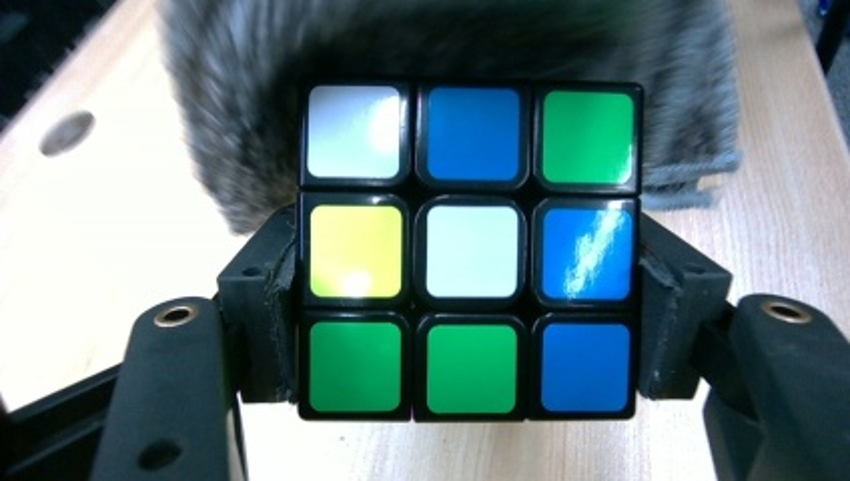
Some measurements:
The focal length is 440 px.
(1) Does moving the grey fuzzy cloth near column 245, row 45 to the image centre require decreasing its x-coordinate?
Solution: no
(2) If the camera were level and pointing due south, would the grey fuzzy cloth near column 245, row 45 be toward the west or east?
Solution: east
